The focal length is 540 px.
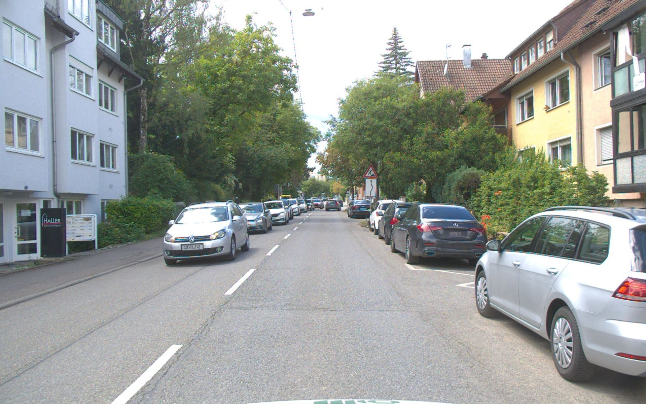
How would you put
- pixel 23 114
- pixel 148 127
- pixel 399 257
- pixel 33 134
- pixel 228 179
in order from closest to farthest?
pixel 399 257
pixel 23 114
pixel 33 134
pixel 148 127
pixel 228 179

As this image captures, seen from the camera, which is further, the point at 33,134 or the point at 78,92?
the point at 78,92

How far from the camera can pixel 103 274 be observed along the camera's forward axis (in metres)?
12.4

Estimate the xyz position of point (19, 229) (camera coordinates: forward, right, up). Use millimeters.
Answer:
(19001, -10818, -1033)

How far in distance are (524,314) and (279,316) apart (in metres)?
3.05

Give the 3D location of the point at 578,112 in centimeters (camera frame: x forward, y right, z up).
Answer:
(2227, 1026, 335)

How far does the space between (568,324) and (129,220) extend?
68.7 ft

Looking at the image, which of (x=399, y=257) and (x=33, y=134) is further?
(x=33, y=134)

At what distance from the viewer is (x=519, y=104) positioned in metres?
29.6

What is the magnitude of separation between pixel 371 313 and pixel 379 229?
14466mm

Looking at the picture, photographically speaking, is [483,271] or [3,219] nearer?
[483,271]

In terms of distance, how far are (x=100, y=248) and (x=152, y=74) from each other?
48.7 ft

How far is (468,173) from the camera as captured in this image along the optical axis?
22.7 meters

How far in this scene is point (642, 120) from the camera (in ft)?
58.7

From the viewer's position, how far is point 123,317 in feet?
24.3

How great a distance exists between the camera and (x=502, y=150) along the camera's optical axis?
2687 cm

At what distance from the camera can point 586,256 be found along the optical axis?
4.82 meters

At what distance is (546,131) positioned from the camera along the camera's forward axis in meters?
25.8

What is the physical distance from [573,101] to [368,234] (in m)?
10.2

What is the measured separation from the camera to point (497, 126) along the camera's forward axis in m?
30.2

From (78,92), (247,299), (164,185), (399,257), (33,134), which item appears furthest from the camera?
(164,185)

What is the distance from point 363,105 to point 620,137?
1369 cm

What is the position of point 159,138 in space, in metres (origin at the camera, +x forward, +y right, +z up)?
(34.60, -10.71, 3.64)
